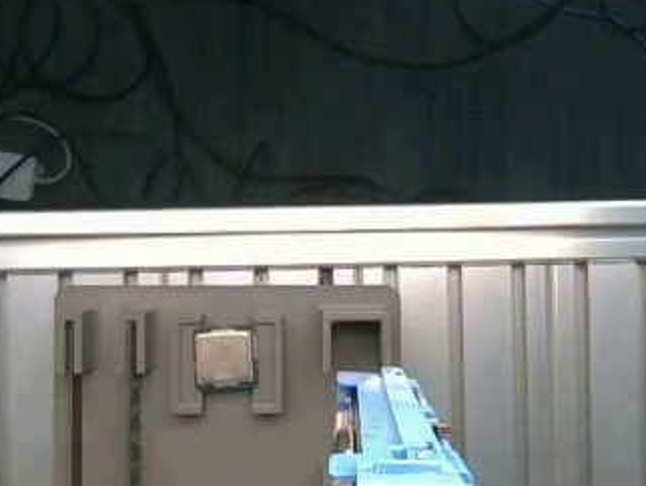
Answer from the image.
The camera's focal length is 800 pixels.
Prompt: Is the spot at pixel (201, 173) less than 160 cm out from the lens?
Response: yes

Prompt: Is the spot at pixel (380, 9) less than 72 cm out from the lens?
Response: no

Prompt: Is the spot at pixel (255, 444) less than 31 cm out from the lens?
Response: no

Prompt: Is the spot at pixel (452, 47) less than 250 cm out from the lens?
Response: yes

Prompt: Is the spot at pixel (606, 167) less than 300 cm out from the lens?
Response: yes

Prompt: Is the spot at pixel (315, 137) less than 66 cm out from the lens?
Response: no

